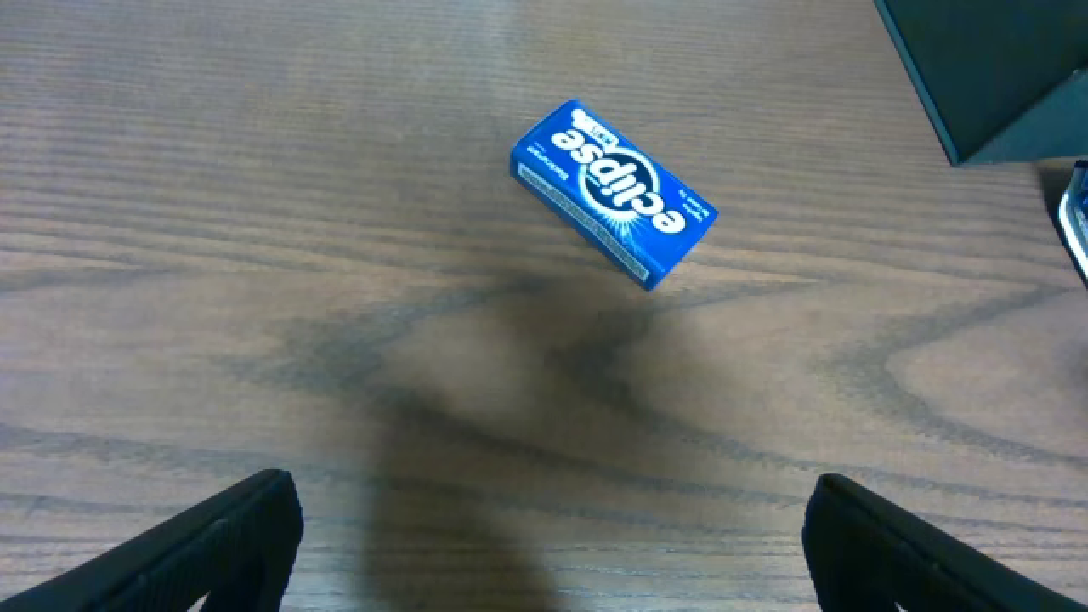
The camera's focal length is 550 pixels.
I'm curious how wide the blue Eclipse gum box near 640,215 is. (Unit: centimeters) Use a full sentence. Side to side, the width of the blue Eclipse gum box near 640,215 is about 3.9 centimeters.
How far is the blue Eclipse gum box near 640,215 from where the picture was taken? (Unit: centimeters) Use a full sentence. From the viewpoint of this photo, the blue Eclipse gum box near 640,215 is 20.6 centimeters away.
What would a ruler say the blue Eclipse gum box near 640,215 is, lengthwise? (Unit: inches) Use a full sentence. Along its longest axis, the blue Eclipse gum box near 640,215 measures 3.0 inches.
